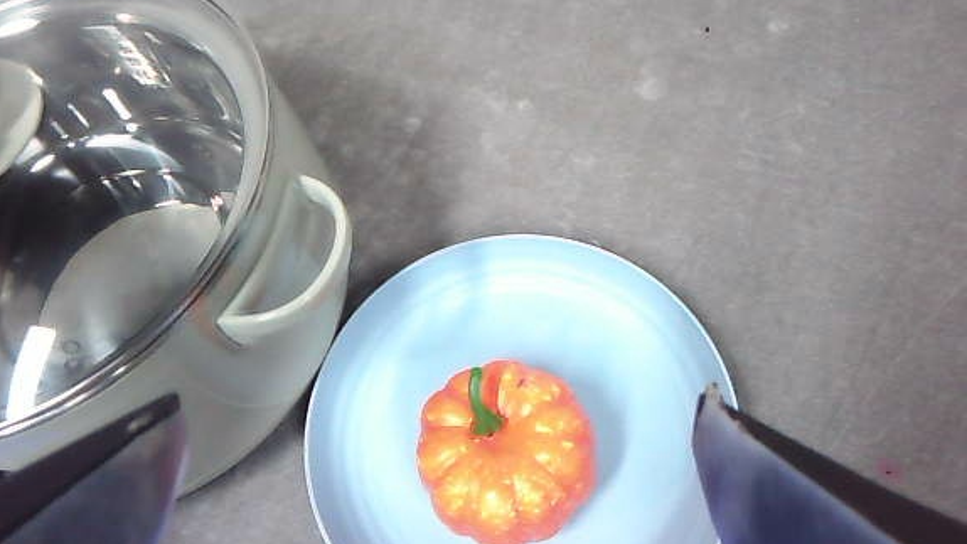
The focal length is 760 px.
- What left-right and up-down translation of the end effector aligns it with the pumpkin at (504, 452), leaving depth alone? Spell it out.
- twenty-seven millimetres to the right, one hundred thirteen millimetres down
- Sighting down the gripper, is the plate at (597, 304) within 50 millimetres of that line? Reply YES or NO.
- NO
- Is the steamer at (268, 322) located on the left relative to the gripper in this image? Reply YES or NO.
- YES
